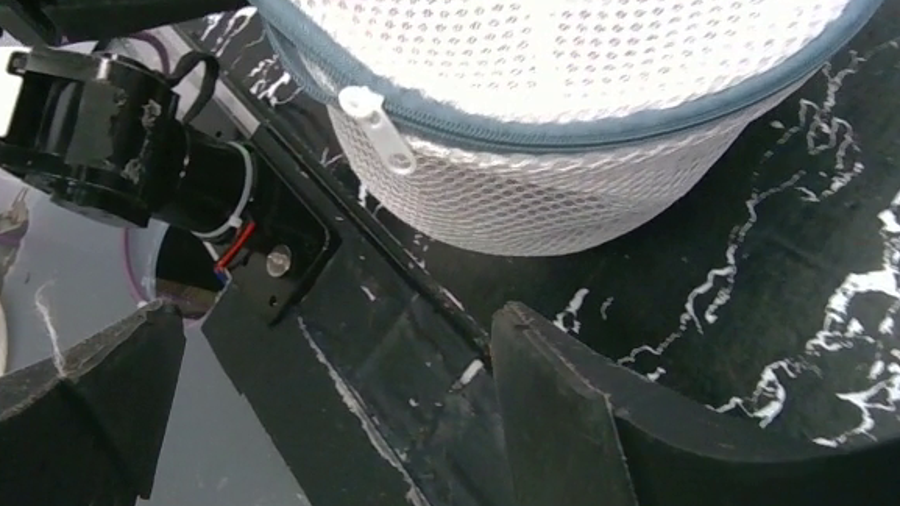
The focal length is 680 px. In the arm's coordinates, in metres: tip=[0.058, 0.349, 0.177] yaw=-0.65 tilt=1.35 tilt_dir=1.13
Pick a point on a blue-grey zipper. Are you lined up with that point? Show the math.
Blue-grey zipper: pixel (579, 136)
Going straight down, the gripper lands at: (616, 400)
Offset right in the image ≈ 0.051 m (measured parallel to the ground, though from here the point appears left of the landing spot)
Offset up in the image ≈ 0.037 m
Image right, in the arm's axes = (cos(yaw), sin(yaw)) = (cos(-0.65), sin(-0.65)) = (0.796, -0.605)
Image up, in the arm's axes = (-sin(yaw), cos(yaw)) = (0.605, 0.796)
Move = offset right · image right + offset up · image up = 0.051 · (0.796, -0.605) + 0.037 · (0.605, 0.796) = (0.063, -0.001) m
Goal = tip + move = (0.058, 0.349) + (0.063, -0.001) = (0.121, 0.348) m
Distance to move = √(0.063² + (-0.001)²) = 0.063 m
Lined up (within 0.02 m)? 0.063 ≥ 0.02, so no
